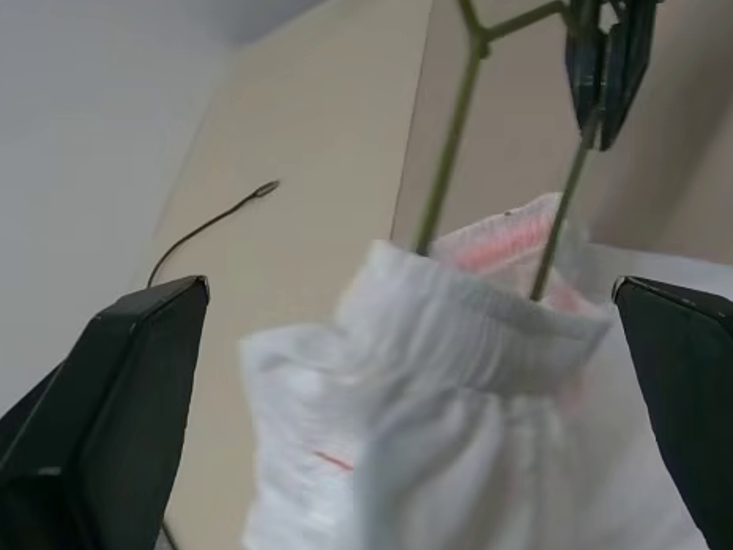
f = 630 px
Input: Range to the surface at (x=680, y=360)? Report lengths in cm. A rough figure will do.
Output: 9cm
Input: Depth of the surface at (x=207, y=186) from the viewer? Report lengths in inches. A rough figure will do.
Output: 30in
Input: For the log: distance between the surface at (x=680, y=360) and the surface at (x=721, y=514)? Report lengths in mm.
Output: 21mm
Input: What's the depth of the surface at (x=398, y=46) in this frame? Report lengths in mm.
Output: 665mm
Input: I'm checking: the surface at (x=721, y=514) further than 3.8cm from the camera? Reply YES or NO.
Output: YES
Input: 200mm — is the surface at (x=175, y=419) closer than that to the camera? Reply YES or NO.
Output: YES
